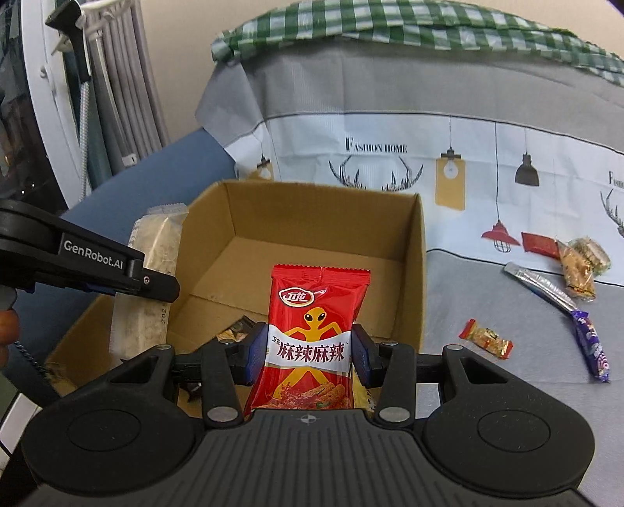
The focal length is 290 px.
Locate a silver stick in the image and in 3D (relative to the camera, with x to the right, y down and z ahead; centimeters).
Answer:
(539,286), at (33.6, 3.7, 32.9)

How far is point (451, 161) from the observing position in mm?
494

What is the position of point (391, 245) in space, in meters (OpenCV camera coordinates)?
(0.107, -0.021, 0.373)

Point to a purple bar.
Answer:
(592, 343)

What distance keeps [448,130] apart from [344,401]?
54.2 centimetres

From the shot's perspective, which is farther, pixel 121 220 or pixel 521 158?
pixel 521 158

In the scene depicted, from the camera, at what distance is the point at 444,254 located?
42.2 centimetres

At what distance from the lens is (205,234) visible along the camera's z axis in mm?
382

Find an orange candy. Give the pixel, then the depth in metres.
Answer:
(485, 338), 0.288 metres

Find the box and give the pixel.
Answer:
(413, 254)

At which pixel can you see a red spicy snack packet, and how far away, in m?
[315,332], 0.135 m

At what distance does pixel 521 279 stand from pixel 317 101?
19.47 inches

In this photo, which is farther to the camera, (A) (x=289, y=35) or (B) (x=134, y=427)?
(A) (x=289, y=35)

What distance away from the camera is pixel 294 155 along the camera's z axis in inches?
22.86

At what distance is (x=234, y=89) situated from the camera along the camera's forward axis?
53.1 centimetres

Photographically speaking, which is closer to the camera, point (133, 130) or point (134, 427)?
point (134, 427)

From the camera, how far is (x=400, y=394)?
0.065 meters

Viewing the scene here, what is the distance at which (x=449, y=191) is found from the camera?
50.3 cm

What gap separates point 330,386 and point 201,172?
17.51 inches

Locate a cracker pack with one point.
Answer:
(581, 269)

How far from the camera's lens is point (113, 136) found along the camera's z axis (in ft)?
2.104

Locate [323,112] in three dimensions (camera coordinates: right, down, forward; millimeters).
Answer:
(28, -300, 537)

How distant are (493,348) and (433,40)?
0.533m
